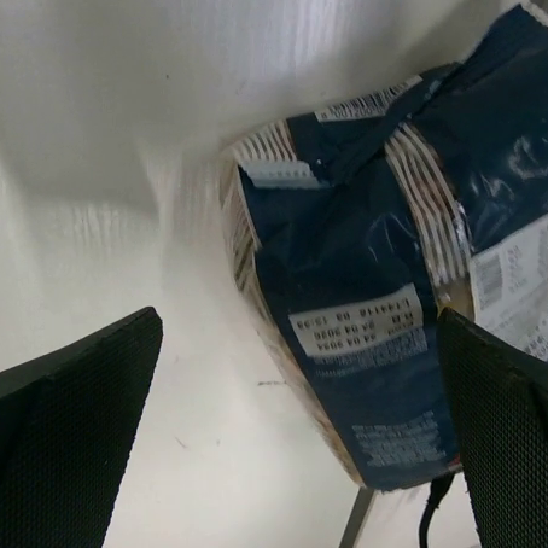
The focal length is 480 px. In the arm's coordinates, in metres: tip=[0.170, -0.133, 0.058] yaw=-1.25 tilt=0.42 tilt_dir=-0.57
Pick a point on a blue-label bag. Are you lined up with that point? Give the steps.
Blue-label bag: at (407, 200)
Going straight down, the gripper lands at: (295, 315)
Gap right in the image ≈ 0.032 m
Gap up in the image ≈ 0.037 m
Image right, in the arm's axes = (cos(yaw), sin(yaw)) = (cos(-1.25), sin(-1.25)) = (0.315, -0.949)
Image up, in the arm's axes = (-sin(yaw), cos(yaw)) = (0.949, 0.315)
Move = gap right * image right + gap up * image up = 0.032 * (0.315, -0.949) + 0.037 * (0.949, 0.315) = (0.045, -0.019) m
Goal = tip + move = (0.170, -0.133) + (0.045, -0.019) = (0.215, -0.152) m
Length of the move = sqrt(0.045^2 + (-0.019)^2) = 0.049 m
Lined up (within 0.02 m)? 0.049 >= 0.02, so no
